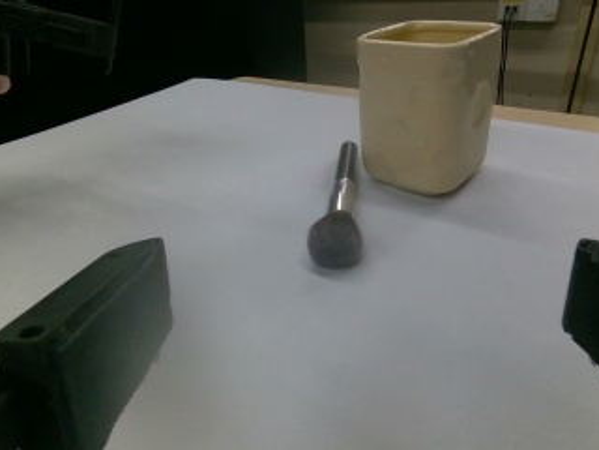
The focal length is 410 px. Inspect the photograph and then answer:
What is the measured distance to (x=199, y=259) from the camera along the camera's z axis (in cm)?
27.5

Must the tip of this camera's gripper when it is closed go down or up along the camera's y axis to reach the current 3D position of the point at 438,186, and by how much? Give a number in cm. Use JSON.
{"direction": "up", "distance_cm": 3.4}

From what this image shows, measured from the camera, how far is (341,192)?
289 millimetres

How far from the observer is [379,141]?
0.299m

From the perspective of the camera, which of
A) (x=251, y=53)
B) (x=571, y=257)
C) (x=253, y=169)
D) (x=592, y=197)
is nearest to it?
(x=571, y=257)

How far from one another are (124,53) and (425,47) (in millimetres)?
950

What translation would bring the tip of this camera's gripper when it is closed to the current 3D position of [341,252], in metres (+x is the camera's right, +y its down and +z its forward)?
(0.008, 0.010, 0.128)

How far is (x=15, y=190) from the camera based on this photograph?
0.404 meters

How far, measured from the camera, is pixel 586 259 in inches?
3.11

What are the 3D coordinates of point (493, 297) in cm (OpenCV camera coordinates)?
(10.4, 3.9, 21.0)

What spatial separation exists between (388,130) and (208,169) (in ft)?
0.594

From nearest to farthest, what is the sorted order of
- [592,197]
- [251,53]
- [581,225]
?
[581,225]
[592,197]
[251,53]

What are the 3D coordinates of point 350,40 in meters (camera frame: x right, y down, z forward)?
(0.210, -0.748, 1.632)

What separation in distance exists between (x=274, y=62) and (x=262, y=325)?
1273 millimetres

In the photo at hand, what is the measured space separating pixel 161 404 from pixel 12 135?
931 millimetres

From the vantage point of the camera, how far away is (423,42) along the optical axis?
313mm

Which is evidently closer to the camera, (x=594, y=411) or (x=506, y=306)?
(x=594, y=411)

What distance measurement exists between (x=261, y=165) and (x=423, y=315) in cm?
22.5

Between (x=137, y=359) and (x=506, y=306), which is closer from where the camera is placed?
(x=137, y=359)

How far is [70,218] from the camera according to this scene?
1.135 ft

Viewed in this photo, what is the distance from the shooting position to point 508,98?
1.389 metres

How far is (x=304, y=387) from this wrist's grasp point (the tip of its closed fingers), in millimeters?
100

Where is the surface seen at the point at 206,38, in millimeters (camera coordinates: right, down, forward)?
(-255, -517, 1145)

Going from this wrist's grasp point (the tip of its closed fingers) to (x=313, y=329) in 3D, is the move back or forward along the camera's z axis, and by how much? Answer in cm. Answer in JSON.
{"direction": "forward", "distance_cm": 10.0}

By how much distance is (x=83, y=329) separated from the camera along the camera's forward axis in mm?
63

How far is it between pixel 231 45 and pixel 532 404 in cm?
124.6

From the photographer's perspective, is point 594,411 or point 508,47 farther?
point 508,47
